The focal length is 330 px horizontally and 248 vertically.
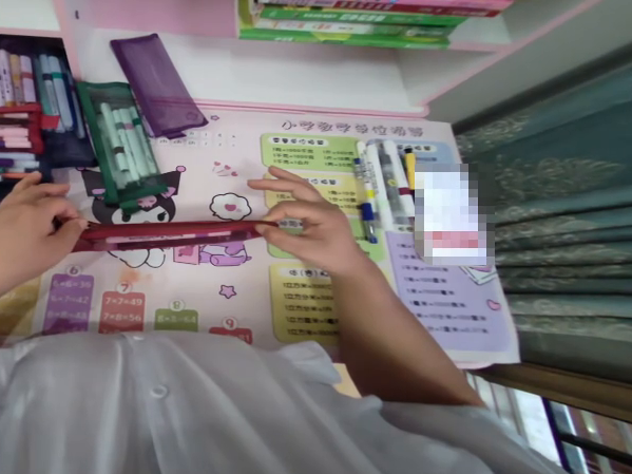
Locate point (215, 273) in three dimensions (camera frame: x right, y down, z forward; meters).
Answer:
(-0.104, 0.058, 0.380)

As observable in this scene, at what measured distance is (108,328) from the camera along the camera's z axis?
0.31 m

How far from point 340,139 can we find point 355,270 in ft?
0.85

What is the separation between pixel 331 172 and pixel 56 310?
16.05 inches

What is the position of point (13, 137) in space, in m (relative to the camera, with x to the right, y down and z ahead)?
(-0.276, -0.128, 0.226)

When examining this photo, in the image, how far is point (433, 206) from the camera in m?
0.53

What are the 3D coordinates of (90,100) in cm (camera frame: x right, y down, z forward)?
(-25.4, -22.8, 32.3)

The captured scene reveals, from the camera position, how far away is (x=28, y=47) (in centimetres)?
27.6

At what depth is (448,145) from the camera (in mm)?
592

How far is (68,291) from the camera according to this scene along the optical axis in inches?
11.48

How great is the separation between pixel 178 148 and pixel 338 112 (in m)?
0.25

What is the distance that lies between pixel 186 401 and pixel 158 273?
0.598 feet

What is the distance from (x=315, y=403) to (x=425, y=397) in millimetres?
176

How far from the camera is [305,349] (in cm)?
30.6

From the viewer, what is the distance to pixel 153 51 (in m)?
0.40

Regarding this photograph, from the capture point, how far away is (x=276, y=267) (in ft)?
1.38

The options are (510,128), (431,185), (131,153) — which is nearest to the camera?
(131,153)

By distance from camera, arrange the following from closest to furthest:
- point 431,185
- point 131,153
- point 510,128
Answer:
point 131,153
point 431,185
point 510,128

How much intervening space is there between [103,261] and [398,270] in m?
0.35

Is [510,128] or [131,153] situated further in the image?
[510,128]

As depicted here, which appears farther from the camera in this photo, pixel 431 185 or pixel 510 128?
pixel 510 128

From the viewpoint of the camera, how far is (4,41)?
0.25 metres
